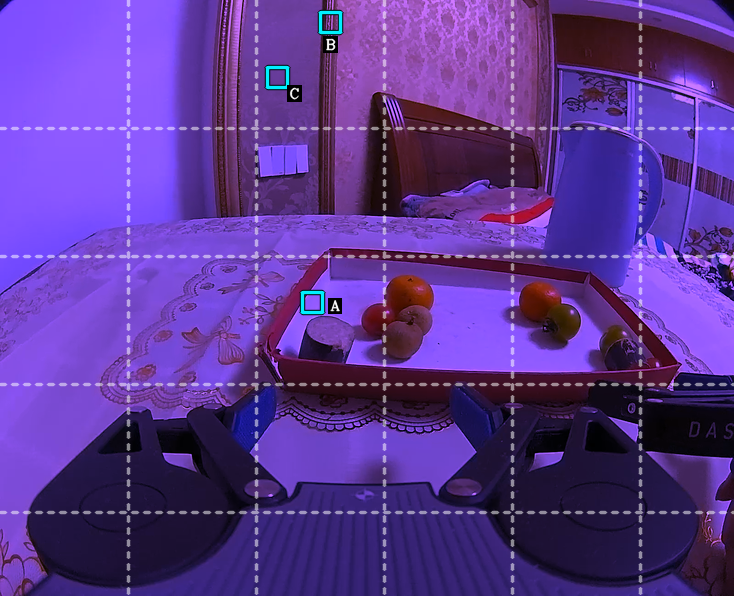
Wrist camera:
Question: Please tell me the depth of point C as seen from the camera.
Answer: 825 mm

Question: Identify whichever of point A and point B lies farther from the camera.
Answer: point B

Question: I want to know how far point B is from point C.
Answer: 291 mm

